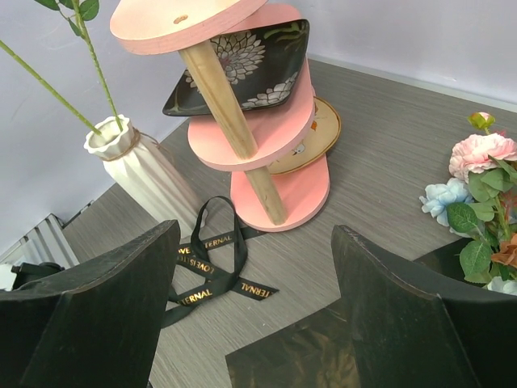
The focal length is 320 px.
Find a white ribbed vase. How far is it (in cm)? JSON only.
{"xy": [144, 173], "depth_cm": 45.3}
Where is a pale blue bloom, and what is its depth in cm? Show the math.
Pixel: (440, 196)
Opposite edges: (430, 213), (461, 181)
Apparent span = sqrt((461 - 430)**2 + (213 - 181)**2) = 45 px
Actual span ~ 5.9 cm
Depth = focal length * actual span / apparent span = 320 * 5.9 / 45 = 42.0 cm
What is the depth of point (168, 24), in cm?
26.1
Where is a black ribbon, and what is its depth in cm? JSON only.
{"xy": [192, 255], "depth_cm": 54.9}
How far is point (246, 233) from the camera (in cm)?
54.6
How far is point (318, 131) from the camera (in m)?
0.57
